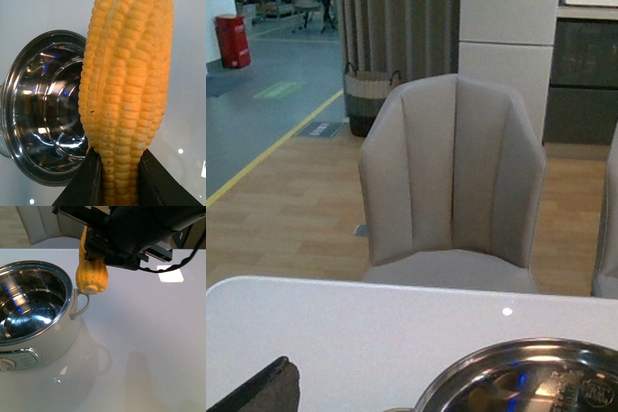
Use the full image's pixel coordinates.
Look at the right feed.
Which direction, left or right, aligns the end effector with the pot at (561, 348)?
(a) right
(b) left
(a) right
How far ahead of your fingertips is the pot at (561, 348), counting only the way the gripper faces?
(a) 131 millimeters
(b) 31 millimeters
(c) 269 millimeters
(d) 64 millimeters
(c) 269 millimeters
